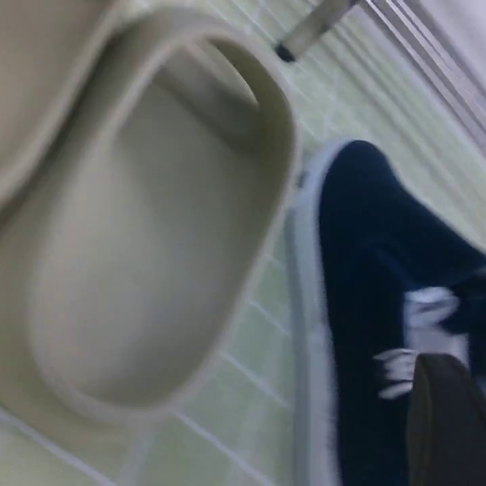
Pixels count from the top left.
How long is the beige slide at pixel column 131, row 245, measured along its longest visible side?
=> 16.2 centimeters.
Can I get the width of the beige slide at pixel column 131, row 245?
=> 8.7 centimeters.
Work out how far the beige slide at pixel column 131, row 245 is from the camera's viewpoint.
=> 22.8 centimeters.
